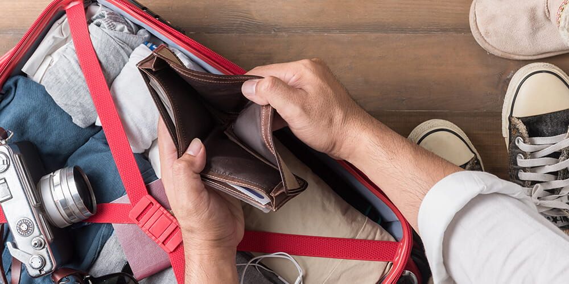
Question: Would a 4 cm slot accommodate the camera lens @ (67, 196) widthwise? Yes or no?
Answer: No.

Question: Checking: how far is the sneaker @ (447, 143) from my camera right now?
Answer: Approx. 76.2 cm.

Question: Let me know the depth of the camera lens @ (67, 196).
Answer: Approx. 58.7 cm.

